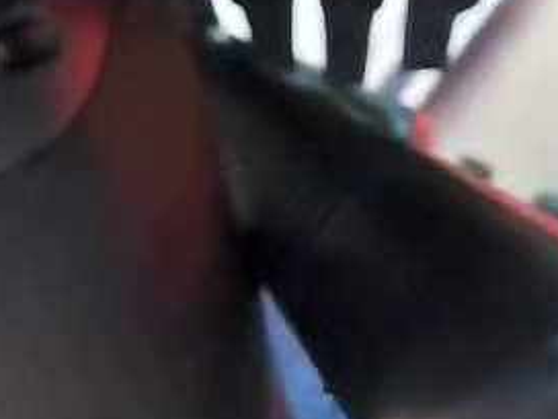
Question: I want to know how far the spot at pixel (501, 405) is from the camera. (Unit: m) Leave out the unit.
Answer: 0.056

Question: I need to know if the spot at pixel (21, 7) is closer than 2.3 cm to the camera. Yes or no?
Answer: No

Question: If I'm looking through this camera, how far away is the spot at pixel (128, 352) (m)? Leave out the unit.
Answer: 0.063

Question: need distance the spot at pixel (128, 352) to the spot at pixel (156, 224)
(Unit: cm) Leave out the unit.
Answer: 1.3

